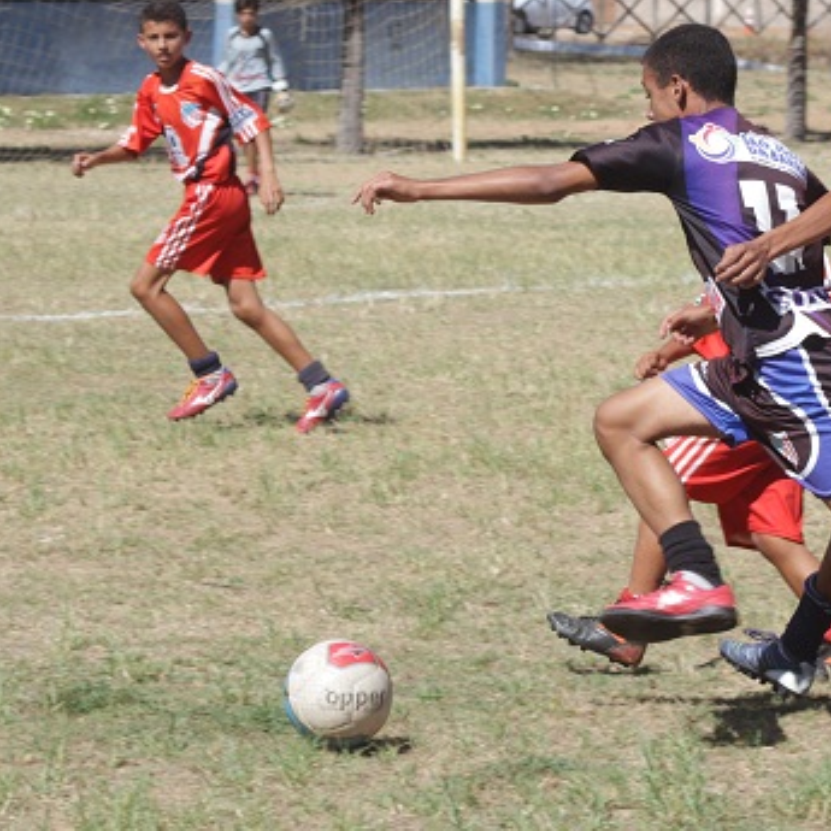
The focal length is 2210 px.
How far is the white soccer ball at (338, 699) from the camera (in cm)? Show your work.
Edges: (283, 692), (393, 692)
Physical size ≈ 26.8 cm
Size in the image = 393 - 283 = 110 px
Depth = focal length · physical size / size in the image = 2210 · 26.8 / 110 = 538.4 cm
